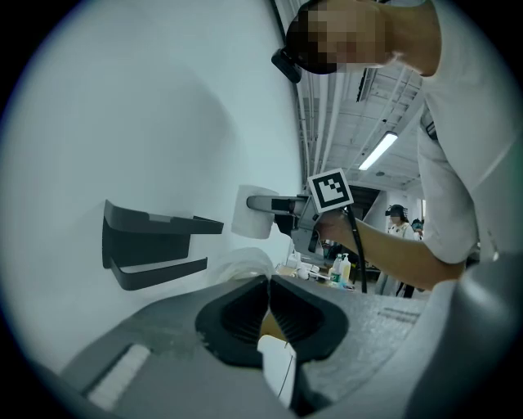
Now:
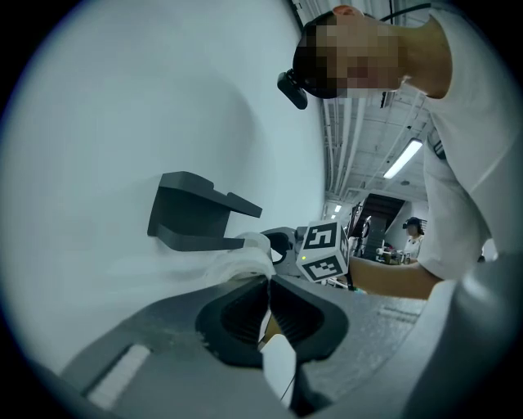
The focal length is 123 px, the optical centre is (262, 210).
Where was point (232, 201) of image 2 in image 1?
[179, 227]
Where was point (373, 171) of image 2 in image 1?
[349, 163]
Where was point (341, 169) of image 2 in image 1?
[317, 163]
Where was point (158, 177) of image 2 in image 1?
[102, 206]
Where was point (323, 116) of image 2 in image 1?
[298, 110]
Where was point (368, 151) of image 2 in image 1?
[343, 144]
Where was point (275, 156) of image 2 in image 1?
[243, 156]
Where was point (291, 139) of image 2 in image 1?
[262, 136]
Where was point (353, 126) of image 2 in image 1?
[328, 120]
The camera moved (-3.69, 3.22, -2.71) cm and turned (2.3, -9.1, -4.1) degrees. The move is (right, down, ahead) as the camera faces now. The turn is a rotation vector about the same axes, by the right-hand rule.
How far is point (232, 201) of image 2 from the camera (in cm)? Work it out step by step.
Match in image 1: (179, 227)
Lens distortion: too large to triangulate
Depth ~ 17.3 cm
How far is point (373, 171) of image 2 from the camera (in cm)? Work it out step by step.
Match in image 1: (349, 163)
Lens distortion: too large to triangulate
Depth ~ 205.3 cm
